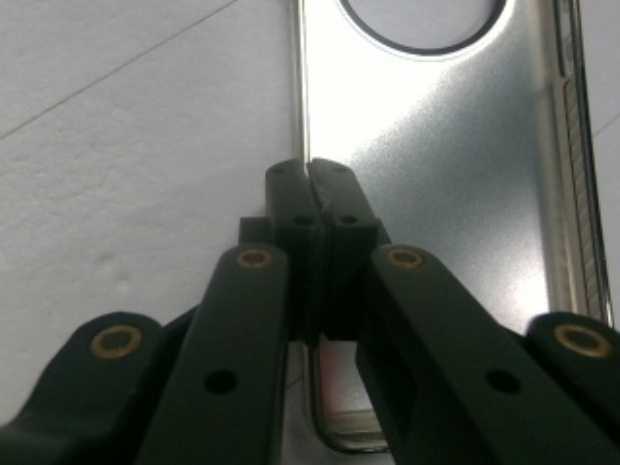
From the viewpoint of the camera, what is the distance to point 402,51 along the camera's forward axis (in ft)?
0.409

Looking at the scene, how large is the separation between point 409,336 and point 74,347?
49mm

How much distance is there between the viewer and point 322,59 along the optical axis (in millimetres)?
119

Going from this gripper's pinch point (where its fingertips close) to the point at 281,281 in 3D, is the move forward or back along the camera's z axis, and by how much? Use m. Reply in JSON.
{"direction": "back", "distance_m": 0.035}

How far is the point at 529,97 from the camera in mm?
132

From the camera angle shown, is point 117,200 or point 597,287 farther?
point 597,287

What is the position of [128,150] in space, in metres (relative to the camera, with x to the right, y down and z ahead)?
(-0.047, -0.021, 0.105)

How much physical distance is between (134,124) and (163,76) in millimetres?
15

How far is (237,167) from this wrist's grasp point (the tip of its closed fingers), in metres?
0.020

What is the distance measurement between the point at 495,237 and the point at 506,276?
0.011 m

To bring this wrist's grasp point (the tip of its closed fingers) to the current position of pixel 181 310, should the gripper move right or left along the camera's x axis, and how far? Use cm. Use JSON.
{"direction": "left", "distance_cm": 2.9}

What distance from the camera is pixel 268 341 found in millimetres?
60

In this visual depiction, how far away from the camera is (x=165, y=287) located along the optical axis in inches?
4.08

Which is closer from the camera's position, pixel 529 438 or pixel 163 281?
pixel 529 438

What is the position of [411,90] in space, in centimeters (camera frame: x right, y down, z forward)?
(2.9, -4.1, 12.4)

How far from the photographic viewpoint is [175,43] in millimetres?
111

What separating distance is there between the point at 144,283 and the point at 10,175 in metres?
0.043

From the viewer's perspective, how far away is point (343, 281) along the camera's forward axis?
3.32 inches

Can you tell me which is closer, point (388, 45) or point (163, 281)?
point (163, 281)

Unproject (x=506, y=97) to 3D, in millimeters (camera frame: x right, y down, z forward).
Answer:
(58, -40, 130)

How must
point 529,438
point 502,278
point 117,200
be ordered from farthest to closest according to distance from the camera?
point 502,278 → point 117,200 → point 529,438

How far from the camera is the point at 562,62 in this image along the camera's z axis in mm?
135

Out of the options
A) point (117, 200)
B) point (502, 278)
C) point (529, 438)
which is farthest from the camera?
point (502, 278)

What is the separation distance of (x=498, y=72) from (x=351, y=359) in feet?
0.314

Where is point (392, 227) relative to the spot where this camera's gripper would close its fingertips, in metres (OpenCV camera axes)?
(0.026, 0.003, 0.009)

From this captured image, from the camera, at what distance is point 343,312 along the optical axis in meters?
0.087

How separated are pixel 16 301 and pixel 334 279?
0.077 m
